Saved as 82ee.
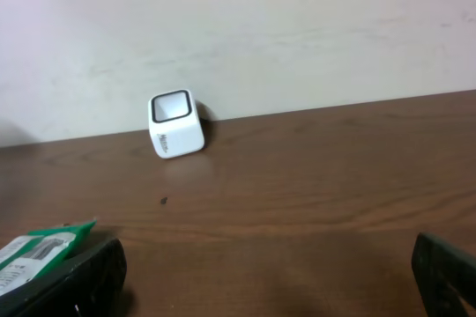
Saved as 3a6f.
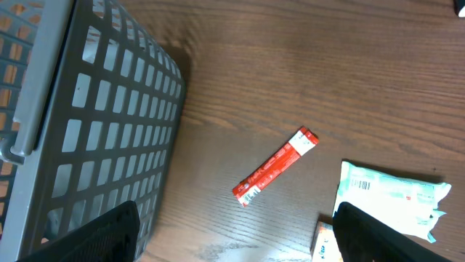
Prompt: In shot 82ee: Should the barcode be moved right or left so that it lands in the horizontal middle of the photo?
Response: right

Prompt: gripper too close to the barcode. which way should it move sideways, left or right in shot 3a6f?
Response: left

